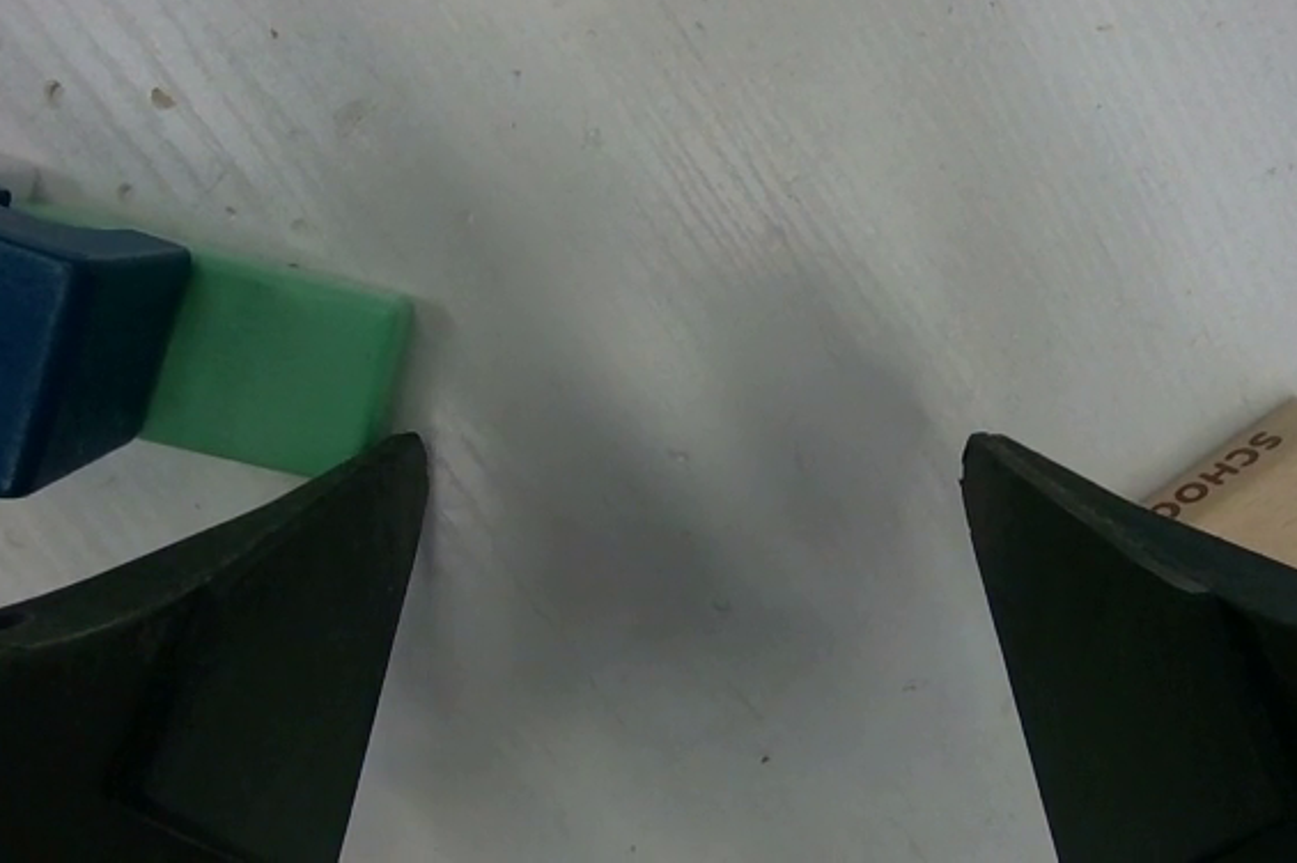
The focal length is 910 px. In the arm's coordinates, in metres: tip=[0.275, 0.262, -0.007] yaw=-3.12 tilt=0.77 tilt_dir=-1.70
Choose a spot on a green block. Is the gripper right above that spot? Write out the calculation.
Green block: at (281, 377)
Where the gripper would land: (696, 426)
Offset right in the picture ≈ -0.065 m
Offset up in the picture ≈ 0.012 m
Picture right, in the arm's axes = (cos(yaw), sin(yaw)) = (cos(-3.12), sin(-3.12)) = (-1.000, -0.022)
Picture up, in the arm's axes = (-sin(yaw), cos(yaw)) = (0.022, -1.000)
Move = offset right · picture right + offset up · picture up = -0.065 · (-1.000, -0.022) + 0.012 · (0.022, -1.000) = (0.065, -0.011) m
Goal = tip + move = (0.275, 0.262) + (0.065, -0.011) = (0.340, 0.251) m
Length of the move = √(0.065² + (-0.011)²) = 0.066 m
Lined up (within 0.02 m)? 0.066 ≥ 0.02, so no
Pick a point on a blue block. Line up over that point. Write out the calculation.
Blue block: at (49, 363)
Where the gripper would land: (696, 426)
Offset right in the picture ≈ -0.081 m
Offset up in the picture ≈ 0.019 m
Picture right, in the arm's axes = (cos(yaw), sin(yaw)) = (cos(-3.12), sin(-3.12)) = (-1.000, -0.022)
Picture up, in the arm's axes = (-sin(yaw), cos(yaw)) = (0.022, -1.000)
Move = offset right · picture right + offset up · picture up = -0.081 · (-1.000, -0.022) + 0.019 · (0.022, -1.000) = (0.081, -0.017) m
Goal = tip + move = (0.275, 0.262) + (0.081, -0.017) = (0.356, 0.245) m
Length of the move = √(0.081² + (-0.017)²) = 0.083 m
Lined up already (within 0.02 m)? 0.083 ≥ 0.02, so no
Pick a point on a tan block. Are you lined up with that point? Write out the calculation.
Tan block: at (1288, 487)
Where the gripper would land: (696, 426)
Offset right in the picture ≈ 0.102 m
Offset up in the picture ≈ -0.011 m
Picture right, in the arm's axes = (cos(yaw), sin(yaw)) = (cos(-3.12), sin(-3.12)) = (-1.000, -0.022)
Picture up, in the arm's axes = (-sin(yaw), cos(yaw)) = (0.022, -1.000)
Move = offset right · picture right + offset up · picture up = 0.102 · (-1.000, -0.022) + (-0.011) · (0.022, -1.000) = (-0.102, 0.009) m
Goal = tip + move = (0.275, 0.262) + (-0.102, 0.009) = (0.173, 0.271) m
Length of the move = √((-0.102)² + 0.009²) = 0.102 m
Lined up (within 0.02 m)? 0.102 ≥ 0.02, so no
